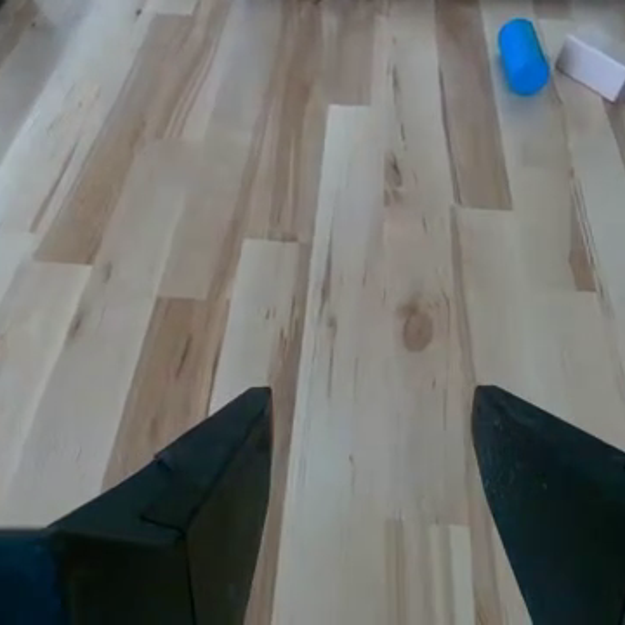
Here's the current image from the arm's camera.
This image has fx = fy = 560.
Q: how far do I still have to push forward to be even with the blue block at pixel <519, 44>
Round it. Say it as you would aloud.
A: Forty centimetres.
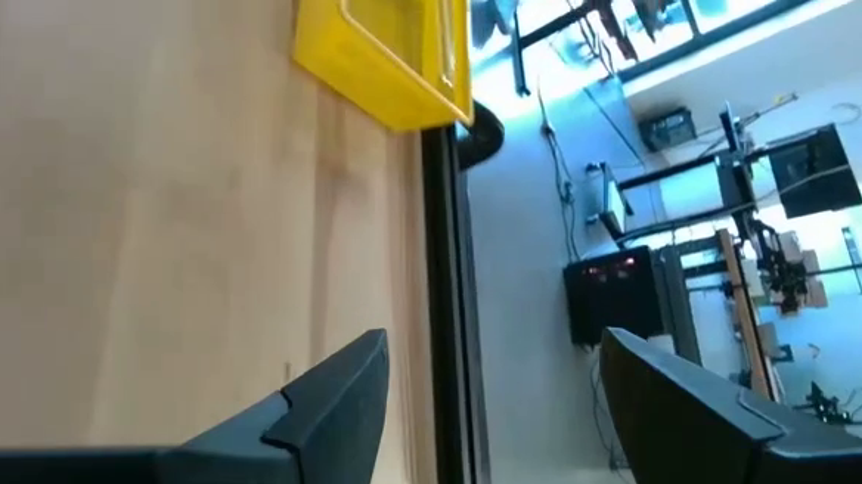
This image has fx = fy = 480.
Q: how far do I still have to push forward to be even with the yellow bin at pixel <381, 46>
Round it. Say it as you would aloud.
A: Eighteen centimetres.
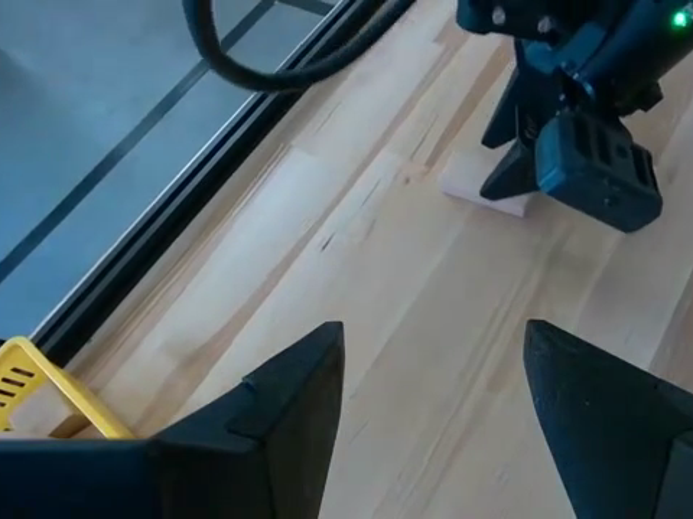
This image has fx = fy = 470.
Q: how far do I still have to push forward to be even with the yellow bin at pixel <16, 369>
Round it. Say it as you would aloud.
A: Thirteen centimetres.
